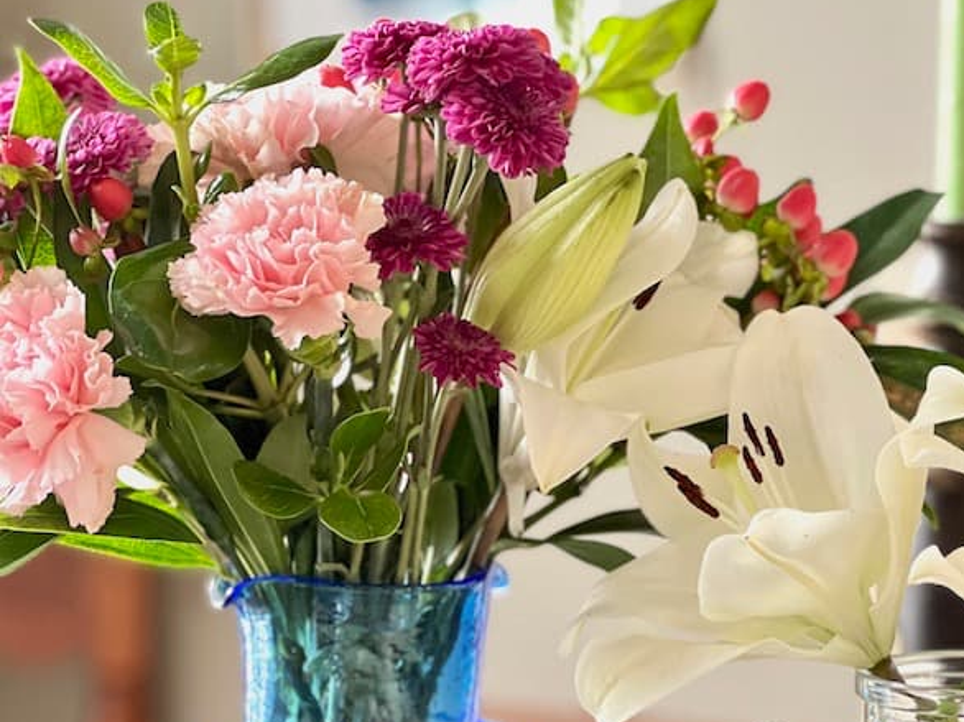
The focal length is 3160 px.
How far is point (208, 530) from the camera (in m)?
0.977
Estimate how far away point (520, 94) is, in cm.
89.4
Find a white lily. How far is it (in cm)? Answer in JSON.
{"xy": [770, 525], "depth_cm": 87.7}
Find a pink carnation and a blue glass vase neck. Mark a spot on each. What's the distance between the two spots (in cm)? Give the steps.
Pink carnation: at (301, 129), depth: about 92.2 cm
Blue glass vase neck: at (362, 660), depth: about 97.4 cm
Gap in the image plane: about 15.7 cm
Depth gap = 97.4 - 92.2 = 5.2 cm
Distance = sqrt(gap in the image plane^2 + depth gap^2) = sqrt(15.7^2 + 5.2^2) = 16.5 cm
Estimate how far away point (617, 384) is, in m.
0.951
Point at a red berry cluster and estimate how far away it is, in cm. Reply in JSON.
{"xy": [777, 221], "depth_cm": 100.2}
